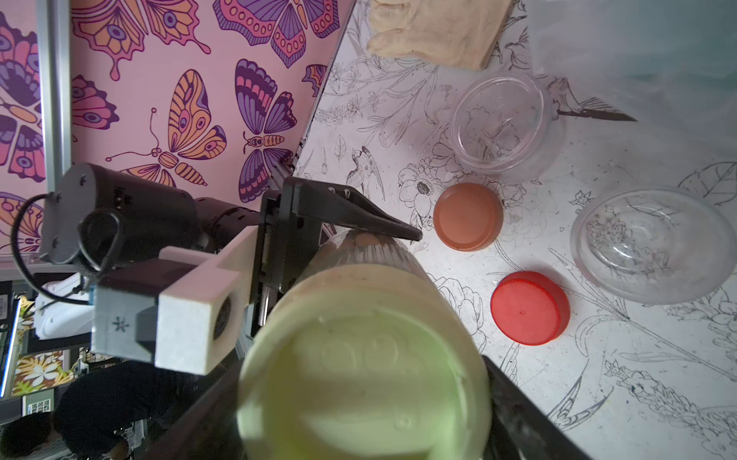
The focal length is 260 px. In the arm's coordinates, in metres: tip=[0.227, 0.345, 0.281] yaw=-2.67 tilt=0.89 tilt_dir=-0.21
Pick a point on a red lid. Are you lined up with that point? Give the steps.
Red lid: pixel (531, 309)
Spot straight below the gripper: (525, 288)
Error right in the image ≈ 0.005 m
Error up in the image ≈ -0.019 m
Image right, in the arm's axes = (cos(yaw), sin(yaw)) = (cos(-2.67), sin(-2.67)) = (-0.891, -0.454)
Image up, in the arm's axes = (-sin(yaw), cos(yaw)) = (0.454, -0.891)
Move = error right * image right + error up * image up = 0.005 * (-0.891, -0.454) + (-0.019) * (0.454, -0.891) = (-0.013, 0.015) m
Target = tip + move = (0.227, 0.345) + (-0.013, 0.015) = (0.214, 0.360) m
Length of the move = sqrt((-0.013)^2 + 0.015^2) = 0.01985 m
Lined up (within 0.02 m)? 0.01985 < 0.02, so yes
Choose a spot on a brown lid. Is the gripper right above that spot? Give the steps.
Brown lid: pixel (466, 216)
Spot straight below the gripper: (525, 288)
Error right in the image ≈ -0.064 m
Error up in the image ≈ 0.074 m
Image right, in the arm's axes = (cos(yaw), sin(yaw)) = (cos(-2.67), sin(-2.67)) = (-0.891, -0.454)
Image up, in the arm's axes = (-sin(yaw), cos(yaw)) = (0.454, -0.891)
Move = error right * image right + error up * image up = -0.064 * (-0.891, -0.454) + 0.074 * (0.454, -0.891) = (0.091, -0.037) m
Target = tip + move = (0.227, 0.345) + (0.091, -0.037) = (0.318, 0.308) m
Length of the move = sqrt(0.091^2 + (-0.037)^2) = 0.098 m
Lined up (within 0.02 m)? 0.098 >= 0.02, so no
